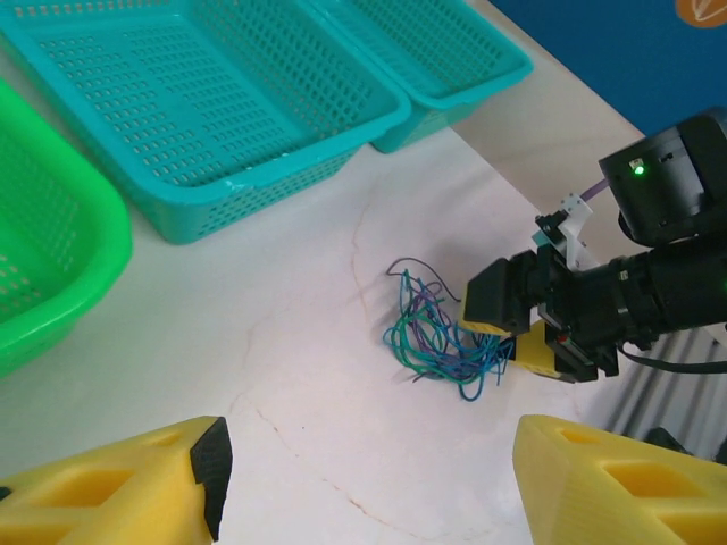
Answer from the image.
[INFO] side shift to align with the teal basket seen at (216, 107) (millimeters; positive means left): 157
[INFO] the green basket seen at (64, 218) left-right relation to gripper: left
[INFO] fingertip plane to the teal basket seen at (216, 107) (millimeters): 416
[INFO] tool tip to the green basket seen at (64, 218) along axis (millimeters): 188
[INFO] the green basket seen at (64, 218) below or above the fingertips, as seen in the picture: above
